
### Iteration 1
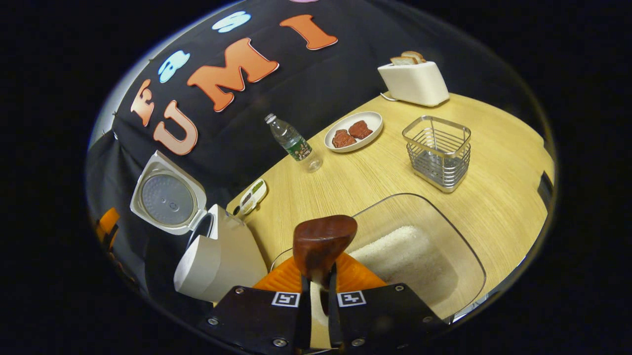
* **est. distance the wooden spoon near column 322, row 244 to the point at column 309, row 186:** 38.2 cm
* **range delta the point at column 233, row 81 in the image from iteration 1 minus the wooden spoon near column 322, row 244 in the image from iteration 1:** 40.3 cm

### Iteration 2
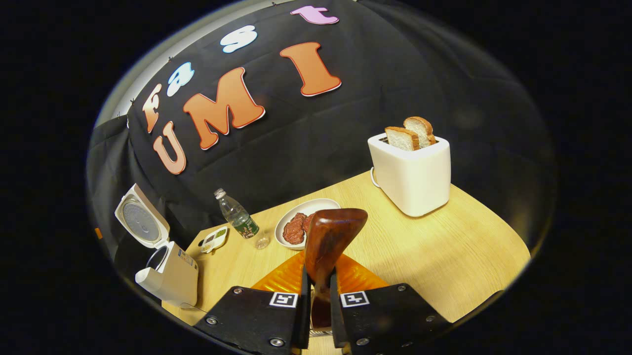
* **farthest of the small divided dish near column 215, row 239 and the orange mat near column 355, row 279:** the small divided dish
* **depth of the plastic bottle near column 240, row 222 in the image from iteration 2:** 37.1 cm
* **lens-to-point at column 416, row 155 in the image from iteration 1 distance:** 23.3 cm

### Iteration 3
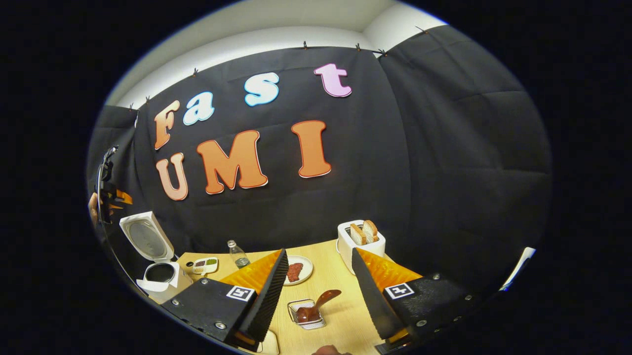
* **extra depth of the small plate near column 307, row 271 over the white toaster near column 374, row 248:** 11.0 cm
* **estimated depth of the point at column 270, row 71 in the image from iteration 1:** 48.9 cm
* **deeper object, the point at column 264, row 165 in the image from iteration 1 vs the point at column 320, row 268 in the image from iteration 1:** the point at column 264, row 165 in the image from iteration 1
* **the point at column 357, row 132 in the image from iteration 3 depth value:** 77.7 cm
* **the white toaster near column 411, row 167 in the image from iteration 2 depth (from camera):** 23.2 cm
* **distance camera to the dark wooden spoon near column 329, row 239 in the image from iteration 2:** 7.8 cm
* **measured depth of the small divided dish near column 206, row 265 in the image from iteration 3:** 55.8 cm
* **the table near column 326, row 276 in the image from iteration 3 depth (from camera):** 50.2 cm
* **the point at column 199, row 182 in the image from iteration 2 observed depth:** 68.4 cm
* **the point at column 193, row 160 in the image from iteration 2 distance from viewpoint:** 62.0 cm
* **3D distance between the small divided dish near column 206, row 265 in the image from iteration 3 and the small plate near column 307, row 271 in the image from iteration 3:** 55.1 cm
